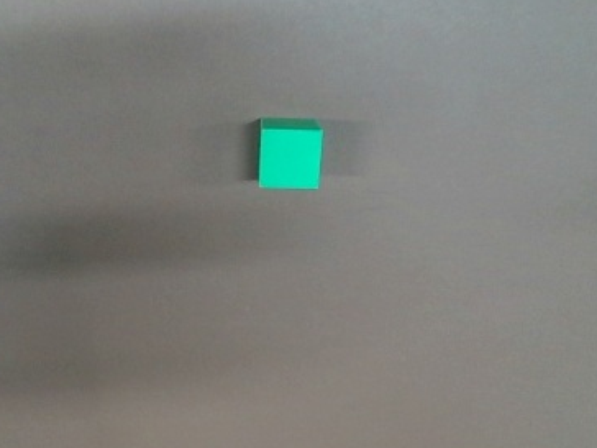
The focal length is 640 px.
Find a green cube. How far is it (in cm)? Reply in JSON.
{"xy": [289, 141], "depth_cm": 37.3}
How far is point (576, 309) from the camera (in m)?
0.441
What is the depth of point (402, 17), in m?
0.368
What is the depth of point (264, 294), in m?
0.449
